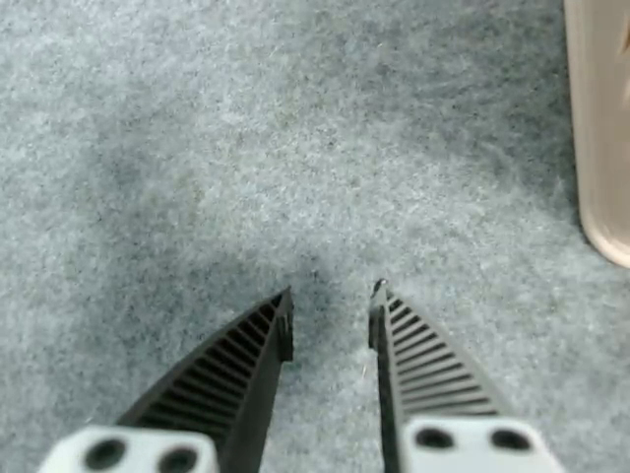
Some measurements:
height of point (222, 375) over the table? It's 0.061 m up.
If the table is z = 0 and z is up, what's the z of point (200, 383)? Its height is 0.065 m.
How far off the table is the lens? It's 0.153 m up.
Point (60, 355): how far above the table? Its height is 0.000 m.
